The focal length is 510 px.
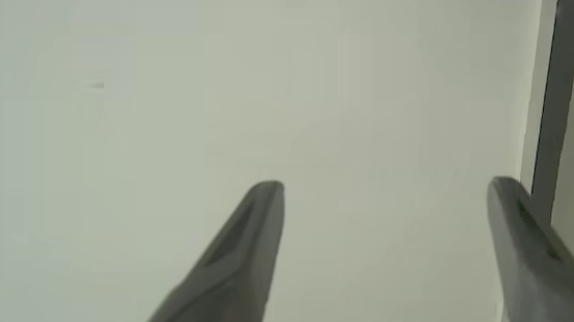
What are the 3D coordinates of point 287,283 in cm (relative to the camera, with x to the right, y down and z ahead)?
(0.1, 15.5, 65.9)

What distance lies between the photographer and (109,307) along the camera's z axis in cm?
64.3

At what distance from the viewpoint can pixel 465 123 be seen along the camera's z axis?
0.63m

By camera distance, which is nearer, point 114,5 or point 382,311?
point 114,5

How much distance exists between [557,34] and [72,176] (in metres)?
0.59

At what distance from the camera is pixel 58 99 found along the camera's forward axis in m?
0.58

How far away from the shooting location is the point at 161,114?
0.59 metres

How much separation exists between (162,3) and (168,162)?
167 mm

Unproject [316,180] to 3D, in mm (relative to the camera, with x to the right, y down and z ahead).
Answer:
(36, 23, 628)

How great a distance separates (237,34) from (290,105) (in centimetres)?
9.3

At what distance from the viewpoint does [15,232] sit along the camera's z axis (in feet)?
2.00

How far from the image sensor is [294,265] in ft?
2.14

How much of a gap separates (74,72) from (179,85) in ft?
0.32

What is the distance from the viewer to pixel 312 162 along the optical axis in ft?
2.04

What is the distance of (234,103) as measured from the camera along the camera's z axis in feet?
1.95

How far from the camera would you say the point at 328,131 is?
0.61 metres

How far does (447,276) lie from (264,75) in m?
0.37

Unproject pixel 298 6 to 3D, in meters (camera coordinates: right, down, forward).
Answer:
(0.014, -0.168, 0.572)

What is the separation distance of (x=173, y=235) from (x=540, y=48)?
506mm
